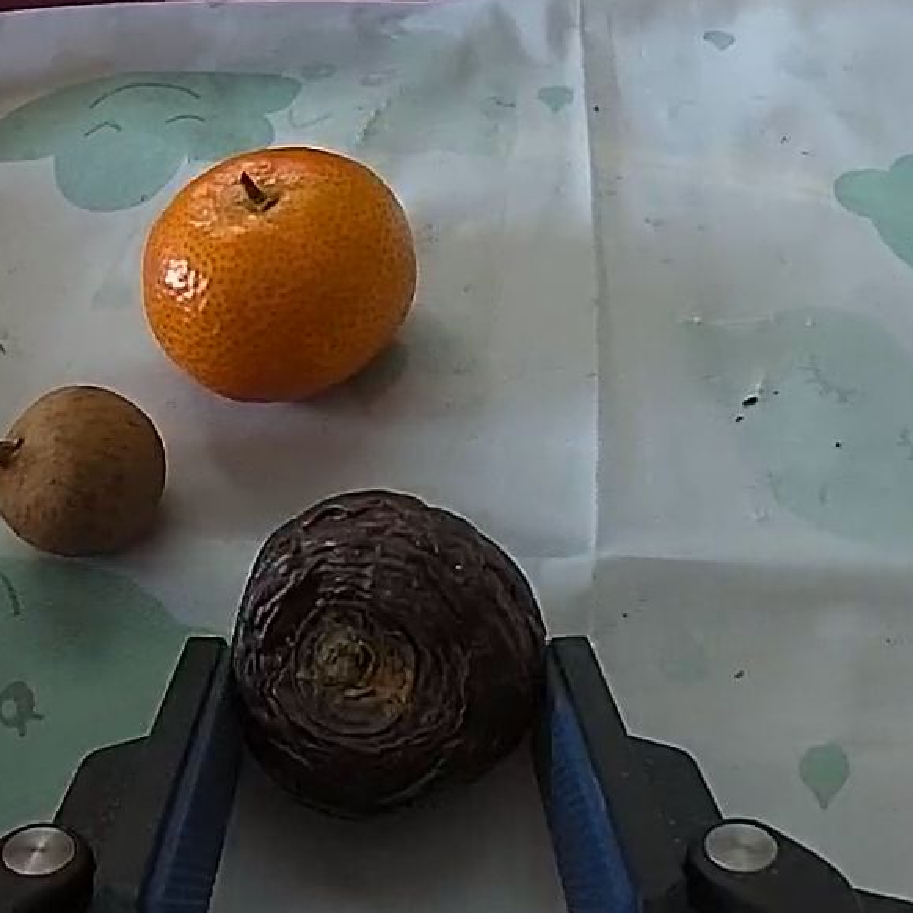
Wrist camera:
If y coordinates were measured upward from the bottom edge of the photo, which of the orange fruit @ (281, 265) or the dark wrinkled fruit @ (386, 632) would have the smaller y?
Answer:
the dark wrinkled fruit
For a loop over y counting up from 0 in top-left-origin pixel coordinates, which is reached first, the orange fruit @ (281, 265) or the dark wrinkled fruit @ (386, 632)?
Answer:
the orange fruit
